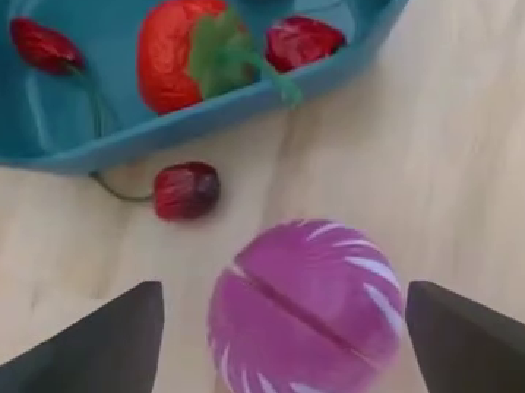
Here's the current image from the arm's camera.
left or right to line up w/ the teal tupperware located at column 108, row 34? It's left for the teal tupperware located at column 108, row 34.
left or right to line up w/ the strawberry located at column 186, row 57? It's left for the strawberry located at column 186, row 57.
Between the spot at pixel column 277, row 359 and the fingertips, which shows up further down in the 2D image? In the 2D image, the spot at pixel column 277, row 359 appears further down.
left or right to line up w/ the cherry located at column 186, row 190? It's left for the cherry located at column 186, row 190.
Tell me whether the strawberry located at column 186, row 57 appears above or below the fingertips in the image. In the image, the strawberry located at column 186, row 57 is above the fingertips.
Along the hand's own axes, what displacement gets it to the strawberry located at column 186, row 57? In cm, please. Measured from the fingertips in the gripper frame, the strawberry located at column 186, row 57 lies 3 cm to the left, 5 cm up and 6 cm forward.
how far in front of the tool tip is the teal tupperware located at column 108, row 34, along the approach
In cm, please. About 10 cm, forward only.
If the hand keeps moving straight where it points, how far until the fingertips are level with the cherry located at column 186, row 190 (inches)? The cherry located at column 186, row 190: 2 in.
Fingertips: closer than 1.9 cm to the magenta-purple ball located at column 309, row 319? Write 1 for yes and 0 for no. 1
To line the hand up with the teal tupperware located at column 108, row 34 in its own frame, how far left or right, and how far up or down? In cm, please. It's 6 cm to the left and 6 cm up.
